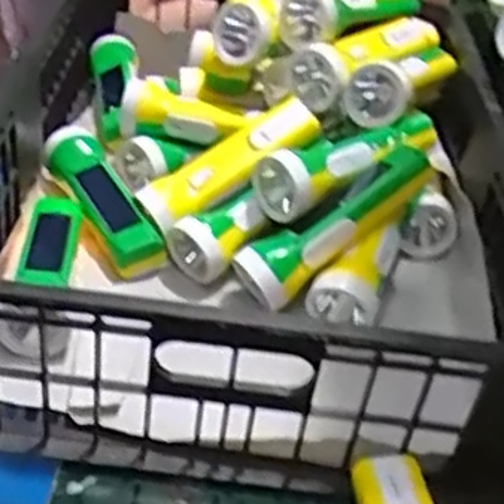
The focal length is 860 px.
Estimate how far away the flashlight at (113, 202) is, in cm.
74.5
